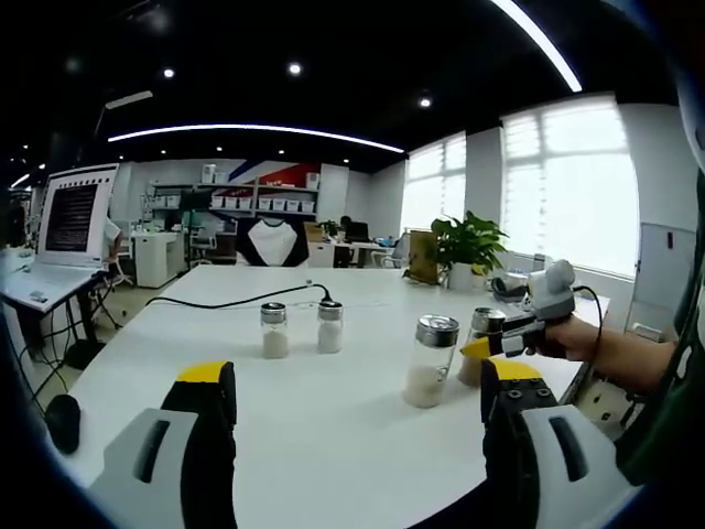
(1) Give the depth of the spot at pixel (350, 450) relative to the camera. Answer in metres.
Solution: 0.185 m.
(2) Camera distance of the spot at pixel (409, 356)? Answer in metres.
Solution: I'd estimate 0.406 m.
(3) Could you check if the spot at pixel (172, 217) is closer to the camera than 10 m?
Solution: Yes
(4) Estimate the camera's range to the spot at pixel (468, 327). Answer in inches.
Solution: I'd say 21.7 in.
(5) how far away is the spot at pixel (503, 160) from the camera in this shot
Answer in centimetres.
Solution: The spot at pixel (503, 160) sits about 222.5 cm away.
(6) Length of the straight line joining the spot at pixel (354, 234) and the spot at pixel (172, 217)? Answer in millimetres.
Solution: It's about 4351 mm.
